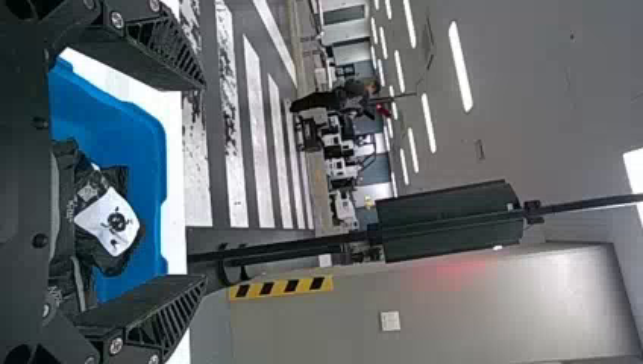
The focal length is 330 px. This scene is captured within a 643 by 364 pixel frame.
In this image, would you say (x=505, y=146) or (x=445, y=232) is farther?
(x=505, y=146)

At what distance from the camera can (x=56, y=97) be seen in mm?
373

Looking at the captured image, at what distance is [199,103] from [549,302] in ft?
9.245

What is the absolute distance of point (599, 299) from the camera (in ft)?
7.023

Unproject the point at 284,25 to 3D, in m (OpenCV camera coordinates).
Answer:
(-0.833, -3.068, 6.467)

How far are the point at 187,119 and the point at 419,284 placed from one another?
1976 millimetres

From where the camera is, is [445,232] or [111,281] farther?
[445,232]

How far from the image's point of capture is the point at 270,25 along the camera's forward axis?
210.36 inches

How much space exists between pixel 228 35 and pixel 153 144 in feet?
10.543

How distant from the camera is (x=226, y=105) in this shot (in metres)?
2.997

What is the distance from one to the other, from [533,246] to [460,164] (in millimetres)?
2641

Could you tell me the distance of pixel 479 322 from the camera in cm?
221.5

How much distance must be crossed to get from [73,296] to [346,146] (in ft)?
27.116

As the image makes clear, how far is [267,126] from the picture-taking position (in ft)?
14.068

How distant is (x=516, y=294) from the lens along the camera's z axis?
2.211 meters

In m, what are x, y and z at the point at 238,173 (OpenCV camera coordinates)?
(-0.818, -0.064, 3.071)

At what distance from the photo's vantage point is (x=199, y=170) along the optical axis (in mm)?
2327

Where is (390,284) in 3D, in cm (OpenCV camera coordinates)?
(45.3, 73.8, 233.3)

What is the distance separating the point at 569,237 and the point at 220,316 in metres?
2.770

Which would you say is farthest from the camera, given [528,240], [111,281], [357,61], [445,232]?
[357,61]

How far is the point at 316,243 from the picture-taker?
1.700 metres

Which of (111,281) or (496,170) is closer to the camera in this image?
(111,281)

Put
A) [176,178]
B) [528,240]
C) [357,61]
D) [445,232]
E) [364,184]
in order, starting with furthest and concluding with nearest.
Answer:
1. [364,184]
2. [357,61]
3. [528,240]
4. [445,232]
5. [176,178]
